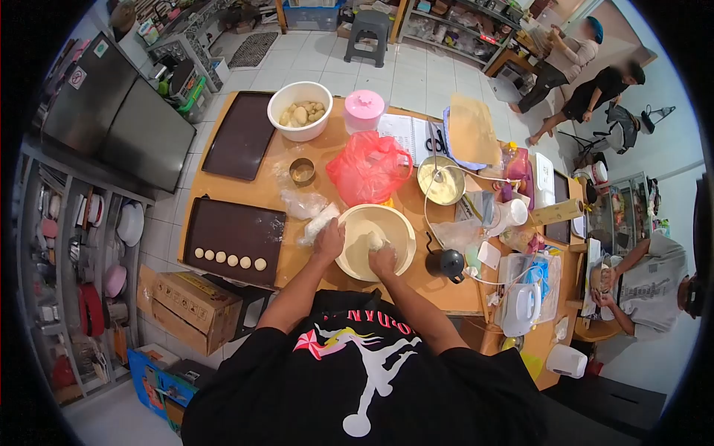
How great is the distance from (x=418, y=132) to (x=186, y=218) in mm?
907

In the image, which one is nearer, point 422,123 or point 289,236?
point 289,236

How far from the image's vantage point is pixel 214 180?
0.692m

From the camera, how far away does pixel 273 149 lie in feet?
2.392

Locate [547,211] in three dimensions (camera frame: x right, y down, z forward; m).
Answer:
(0.672, -0.073, 0.626)

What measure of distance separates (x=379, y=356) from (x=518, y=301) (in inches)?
23.11

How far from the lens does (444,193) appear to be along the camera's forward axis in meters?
0.729

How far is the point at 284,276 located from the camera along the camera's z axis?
673 mm

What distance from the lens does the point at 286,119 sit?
2.366 ft

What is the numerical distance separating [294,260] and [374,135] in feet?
1.526

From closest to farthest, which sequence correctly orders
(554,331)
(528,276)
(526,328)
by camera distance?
(526,328) < (528,276) < (554,331)

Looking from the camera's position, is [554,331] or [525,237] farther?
[554,331]

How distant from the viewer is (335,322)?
378 millimetres

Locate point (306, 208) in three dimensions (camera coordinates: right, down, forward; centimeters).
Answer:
(-17.3, -7.2, 68.8)

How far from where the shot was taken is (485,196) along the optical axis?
24.53 inches

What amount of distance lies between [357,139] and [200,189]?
0.585 m

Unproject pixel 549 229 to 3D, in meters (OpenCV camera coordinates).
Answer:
(0.912, -0.010, 0.837)

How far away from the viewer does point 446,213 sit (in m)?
0.767

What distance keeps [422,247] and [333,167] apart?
0.391 metres

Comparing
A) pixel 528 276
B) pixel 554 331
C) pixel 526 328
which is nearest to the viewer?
pixel 526 328

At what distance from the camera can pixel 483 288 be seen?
28.24 inches

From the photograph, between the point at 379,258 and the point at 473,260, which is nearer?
the point at 379,258

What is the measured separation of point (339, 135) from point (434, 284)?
0.602 meters
